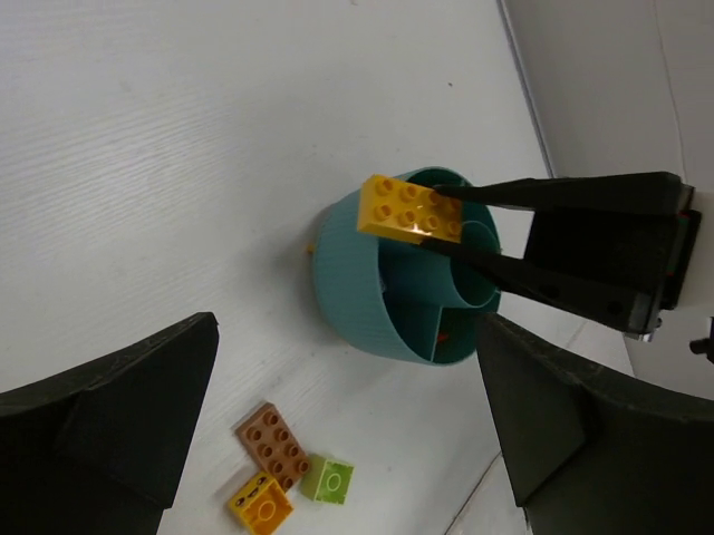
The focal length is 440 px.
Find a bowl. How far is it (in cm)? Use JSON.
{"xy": [347, 284], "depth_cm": 30.7}
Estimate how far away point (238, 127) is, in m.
0.324
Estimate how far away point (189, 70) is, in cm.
30.2
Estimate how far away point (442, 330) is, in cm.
36.0
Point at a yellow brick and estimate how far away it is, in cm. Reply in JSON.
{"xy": [409, 211], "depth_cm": 25.9}
